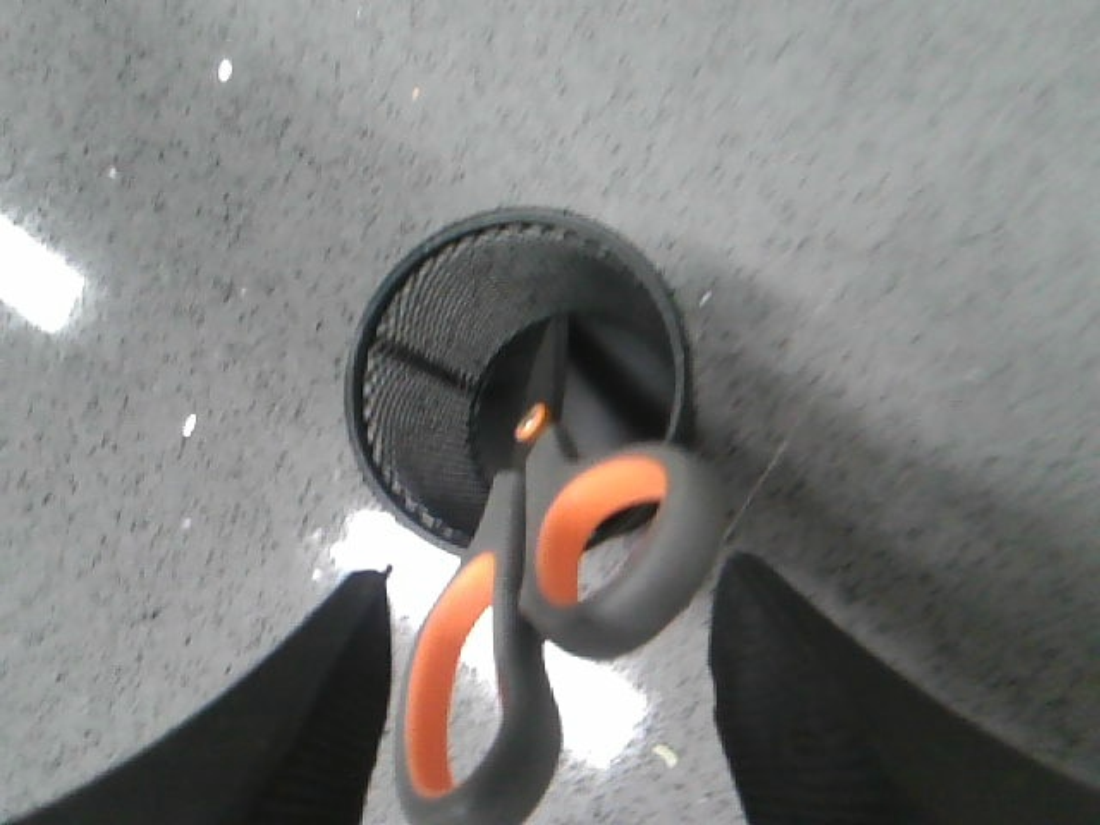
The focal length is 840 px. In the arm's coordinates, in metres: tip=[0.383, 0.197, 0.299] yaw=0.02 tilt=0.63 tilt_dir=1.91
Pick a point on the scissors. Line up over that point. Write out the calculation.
Scissors: pixel (552, 499)
Spot straight below the gripper: (570, 621)
Offset right in the image ≈ -0.007 m
Offset up in the image ≈ 0.020 m
Image right, in the arm's axes = (cos(yaw), sin(yaw)) = (cos(0.02), sin(0.02)) = (1.000, 0.020)
Image up, in the arm's axes = (-sin(yaw), cos(yaw)) = (-0.020, 1.000)
Move = offset right × image right + offset up × image up = -0.007 × (1.000, 0.020) + 0.020 × (-0.020, 1.000) = (-0.007, 0.020) m
New position = tip + move = (0.383, 0.197) + (-0.007, 0.020) = (0.376, 0.217) m
Distance to move = √((-0.007)² + 0.020²) = 0.021 m
Lined up to begin with (within 0.02 m)? 0.021 ≥ 0.02, so no
